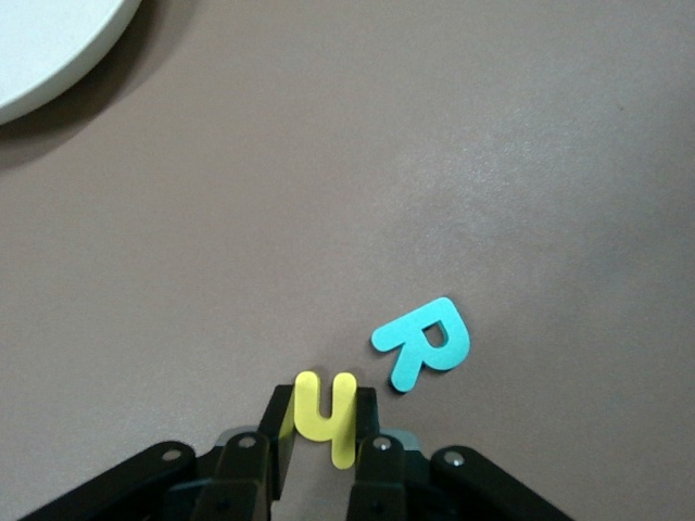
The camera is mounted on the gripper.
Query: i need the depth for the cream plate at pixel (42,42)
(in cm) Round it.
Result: I'd estimate 19 cm.
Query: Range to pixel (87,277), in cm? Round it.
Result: Approximately 18 cm.
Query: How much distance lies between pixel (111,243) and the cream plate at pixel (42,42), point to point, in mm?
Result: About 105 mm.
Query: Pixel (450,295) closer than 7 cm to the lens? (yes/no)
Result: no
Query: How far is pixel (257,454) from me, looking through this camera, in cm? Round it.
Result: Roughly 11 cm from the viewpoint.
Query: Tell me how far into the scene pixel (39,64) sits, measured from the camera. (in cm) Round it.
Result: Close to 19 cm.
